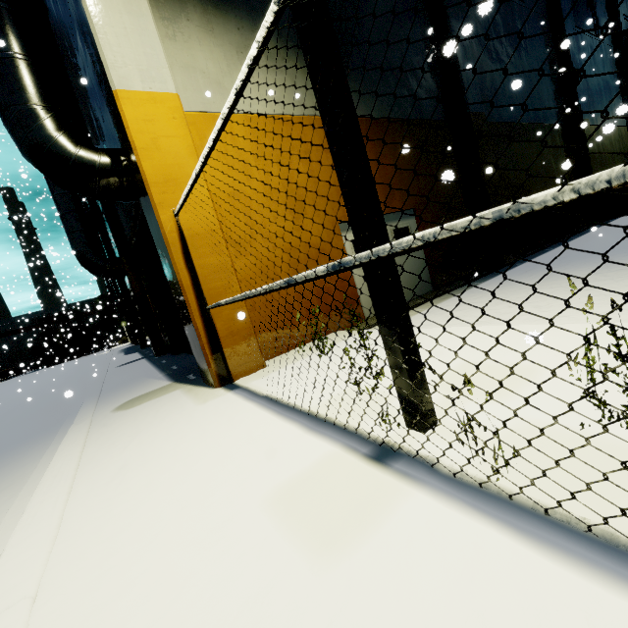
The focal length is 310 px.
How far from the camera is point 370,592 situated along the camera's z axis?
1.34 m

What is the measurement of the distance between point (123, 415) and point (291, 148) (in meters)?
6.35

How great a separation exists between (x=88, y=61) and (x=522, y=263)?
45.5 feet

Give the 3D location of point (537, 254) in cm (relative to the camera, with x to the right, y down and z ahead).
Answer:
(803, -213, 1129)

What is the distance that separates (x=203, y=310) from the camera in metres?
5.31

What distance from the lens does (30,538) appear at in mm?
2436

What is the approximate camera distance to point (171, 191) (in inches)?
203

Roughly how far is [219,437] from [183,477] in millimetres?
621

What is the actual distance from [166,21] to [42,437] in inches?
343

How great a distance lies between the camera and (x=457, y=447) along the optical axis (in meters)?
2.07

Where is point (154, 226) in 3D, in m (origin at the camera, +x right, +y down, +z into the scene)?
(-2.73, -1.50, 5.38)

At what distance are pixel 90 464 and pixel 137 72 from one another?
5767 millimetres

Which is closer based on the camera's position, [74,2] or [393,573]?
[393,573]

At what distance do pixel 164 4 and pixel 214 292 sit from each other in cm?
541

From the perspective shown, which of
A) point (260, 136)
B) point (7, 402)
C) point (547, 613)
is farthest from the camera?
point (7, 402)

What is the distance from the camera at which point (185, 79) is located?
19.3ft

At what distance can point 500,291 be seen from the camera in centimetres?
702

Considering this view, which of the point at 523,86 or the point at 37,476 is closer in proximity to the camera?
the point at 37,476

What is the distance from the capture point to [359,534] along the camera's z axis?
164 centimetres

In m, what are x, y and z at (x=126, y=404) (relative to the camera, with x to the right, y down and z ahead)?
(-3.74, 1.81, 6.25)

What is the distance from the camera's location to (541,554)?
1.29m

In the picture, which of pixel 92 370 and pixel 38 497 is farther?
pixel 92 370

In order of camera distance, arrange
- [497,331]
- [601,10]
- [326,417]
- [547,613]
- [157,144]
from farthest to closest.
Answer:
[601,10] > [157,144] > [497,331] > [326,417] > [547,613]
